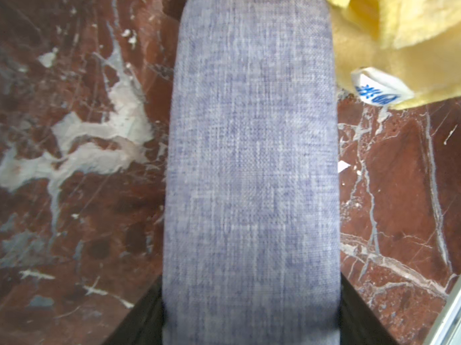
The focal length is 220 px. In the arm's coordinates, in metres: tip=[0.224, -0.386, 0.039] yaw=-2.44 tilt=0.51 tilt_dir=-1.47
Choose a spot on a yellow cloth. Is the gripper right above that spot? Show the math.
Yellow cloth: at (457, 22)
Spot straight below the gripper: (252, 280)
Gap right in the picture: about 0.066 m
Gap up in the picture: about 0.094 m
Picture right, in the arm's axes = (cos(yaw), sin(yaw)) = (cos(-2.44), sin(-2.44)) = (-0.764, -0.645)
Picture up, in the arm's axes = (-sin(yaw), cos(yaw)) = (0.645, -0.764)
Move = gap right * picture right + gap up * picture up = 0.066 * (-0.764, -0.645) + 0.094 * (0.645, -0.764) = (0.010, -0.114) m
Goal = tip + move = (0.224, -0.386) + (0.010, -0.114) = (0.234, -0.500) m
Length of the move = sqrt(0.010^2 + (-0.114)^2) = 0.114 m
Lined up (within 0.02 m)? 0.114 >= 0.02, so no
